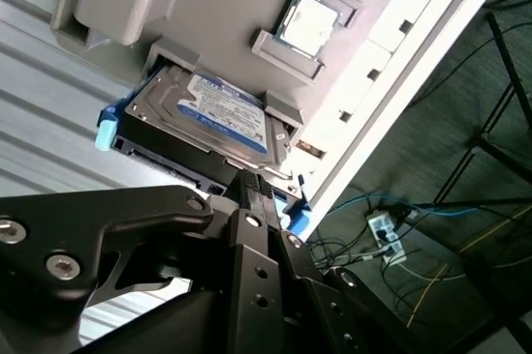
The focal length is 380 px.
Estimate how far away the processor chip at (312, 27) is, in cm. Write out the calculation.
Actual size ≈ 3.5 cm
Edges: (287, 14), (329, 36)
Size in the image = √((329 − 287)² + (36 − 14)²) = 47 px
Depth = focal length × actual size ÷ size in the image = 380 × 3.5 ÷ 47 = 28.3 cm
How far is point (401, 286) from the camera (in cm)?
147.8
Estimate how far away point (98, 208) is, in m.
0.091
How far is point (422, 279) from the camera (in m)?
1.446
